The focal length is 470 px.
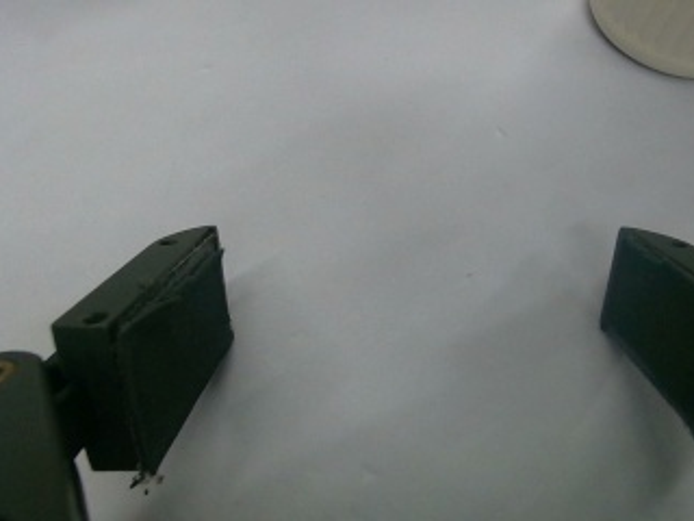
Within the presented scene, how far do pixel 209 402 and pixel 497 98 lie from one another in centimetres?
10.3

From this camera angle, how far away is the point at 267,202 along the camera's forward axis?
115 millimetres

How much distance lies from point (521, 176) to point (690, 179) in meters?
0.043

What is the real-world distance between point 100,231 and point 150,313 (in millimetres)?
56

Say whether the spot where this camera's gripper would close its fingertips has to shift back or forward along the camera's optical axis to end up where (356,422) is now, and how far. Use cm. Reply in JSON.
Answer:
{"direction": "back", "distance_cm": 1.7}

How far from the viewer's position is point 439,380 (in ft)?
0.311

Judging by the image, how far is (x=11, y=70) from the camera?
0.139m

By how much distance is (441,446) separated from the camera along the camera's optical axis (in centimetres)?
9.0

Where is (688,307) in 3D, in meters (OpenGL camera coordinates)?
(0.050, -0.007, -0.064)

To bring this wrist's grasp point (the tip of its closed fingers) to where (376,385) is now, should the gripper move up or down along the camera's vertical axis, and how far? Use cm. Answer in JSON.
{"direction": "down", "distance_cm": 2.3}

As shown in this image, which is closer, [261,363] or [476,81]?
[261,363]

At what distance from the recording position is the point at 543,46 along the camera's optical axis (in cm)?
13.2

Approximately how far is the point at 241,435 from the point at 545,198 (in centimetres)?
8.6

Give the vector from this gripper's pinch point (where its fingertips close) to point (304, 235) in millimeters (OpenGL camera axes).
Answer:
(-29, 8, -1)

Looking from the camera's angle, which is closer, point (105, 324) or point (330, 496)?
point (105, 324)

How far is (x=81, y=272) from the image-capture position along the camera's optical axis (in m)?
0.111

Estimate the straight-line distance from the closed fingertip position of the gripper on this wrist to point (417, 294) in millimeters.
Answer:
10

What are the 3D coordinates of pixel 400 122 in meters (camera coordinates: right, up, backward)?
(0.014, 0.036, -0.123)

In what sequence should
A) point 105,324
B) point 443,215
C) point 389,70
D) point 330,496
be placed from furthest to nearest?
point 389,70
point 443,215
point 330,496
point 105,324

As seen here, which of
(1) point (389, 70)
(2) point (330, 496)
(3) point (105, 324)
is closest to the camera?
(3) point (105, 324)

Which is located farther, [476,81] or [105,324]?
[476,81]

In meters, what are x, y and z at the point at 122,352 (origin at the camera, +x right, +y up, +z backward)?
(-0.029, -0.012, -0.064)

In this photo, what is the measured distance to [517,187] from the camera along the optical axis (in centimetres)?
11.3

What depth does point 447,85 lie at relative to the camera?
128 millimetres

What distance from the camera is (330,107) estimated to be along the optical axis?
4.99 inches

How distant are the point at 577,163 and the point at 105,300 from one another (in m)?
0.107
